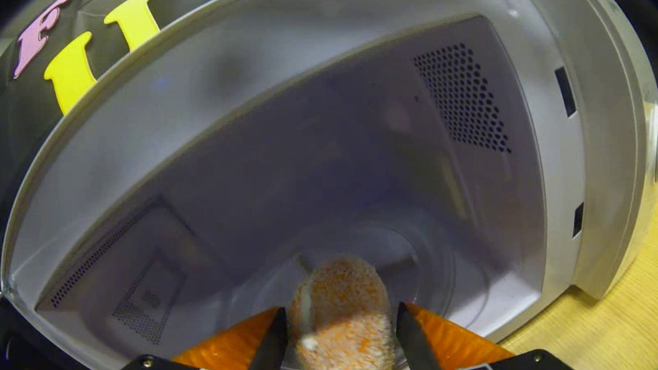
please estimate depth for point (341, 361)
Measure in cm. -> 10.0
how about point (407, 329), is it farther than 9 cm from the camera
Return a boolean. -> True
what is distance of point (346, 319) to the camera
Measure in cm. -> 11.4
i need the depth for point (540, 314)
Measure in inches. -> 5.0
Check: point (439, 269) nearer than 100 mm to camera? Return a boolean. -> False
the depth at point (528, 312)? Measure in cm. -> 11.5
